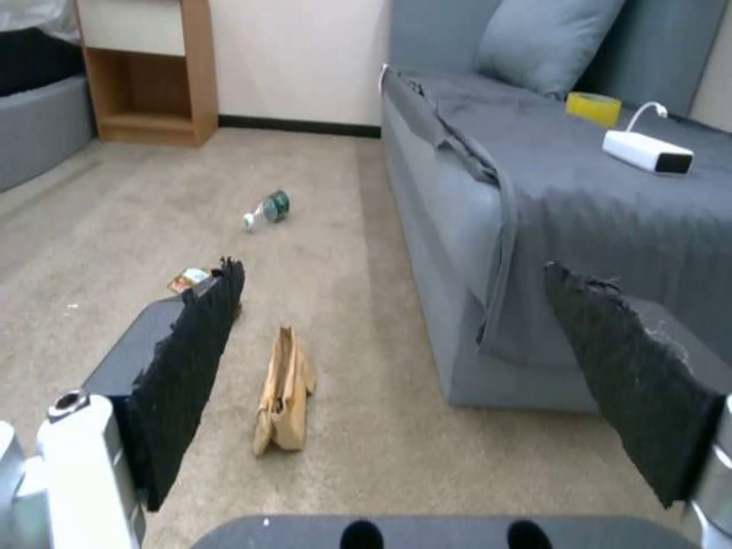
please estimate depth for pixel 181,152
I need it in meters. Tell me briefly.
It's about 1.52 m away.
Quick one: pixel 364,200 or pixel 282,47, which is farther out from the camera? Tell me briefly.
Pixel 282,47 is further away.
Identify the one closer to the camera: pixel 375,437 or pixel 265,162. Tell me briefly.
I'd say pixel 375,437.
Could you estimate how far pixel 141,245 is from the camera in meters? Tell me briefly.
Estimated at 0.95 m.
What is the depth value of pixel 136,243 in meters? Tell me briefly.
Looks like 0.96 m.
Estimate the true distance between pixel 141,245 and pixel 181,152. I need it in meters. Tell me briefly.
Estimated: 0.68 m.
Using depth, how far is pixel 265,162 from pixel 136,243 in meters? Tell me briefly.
About 0.65 m, straight-line.
